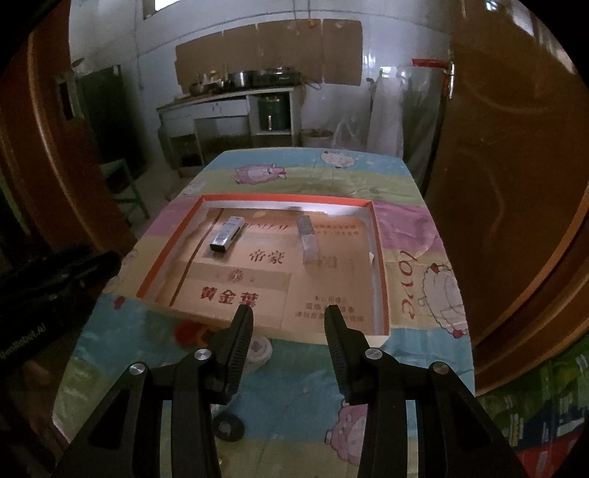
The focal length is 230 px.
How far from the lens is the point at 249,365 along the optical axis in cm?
21.1

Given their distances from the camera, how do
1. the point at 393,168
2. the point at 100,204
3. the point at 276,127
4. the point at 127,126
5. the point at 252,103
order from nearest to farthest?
1. the point at 100,204
2. the point at 393,168
3. the point at 252,103
4. the point at 276,127
5. the point at 127,126

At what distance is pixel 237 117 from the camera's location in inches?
66.93

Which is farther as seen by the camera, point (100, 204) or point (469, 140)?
point (469, 140)

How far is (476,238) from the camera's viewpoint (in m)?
0.525

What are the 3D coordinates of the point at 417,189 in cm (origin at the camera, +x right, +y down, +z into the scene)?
(28.3, -14.0, 43.8)

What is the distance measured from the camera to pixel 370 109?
5.306ft

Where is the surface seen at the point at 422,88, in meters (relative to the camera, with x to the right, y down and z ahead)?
(0.939, -1.166, 1.100)

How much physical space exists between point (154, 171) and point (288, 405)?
2.772 metres

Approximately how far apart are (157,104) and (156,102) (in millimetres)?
29

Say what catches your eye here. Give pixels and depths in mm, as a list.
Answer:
- white box (226, 239): 318 mm
- bench (405, 172): 493 mm
- tray (379, 235): 285 mm

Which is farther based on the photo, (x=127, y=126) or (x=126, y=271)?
(x=127, y=126)

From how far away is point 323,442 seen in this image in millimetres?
152

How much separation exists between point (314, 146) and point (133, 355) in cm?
180.4

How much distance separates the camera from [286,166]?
51.6cm

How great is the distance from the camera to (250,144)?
1734mm

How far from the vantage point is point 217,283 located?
0.933 feet

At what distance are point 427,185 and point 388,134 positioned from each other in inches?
16.30
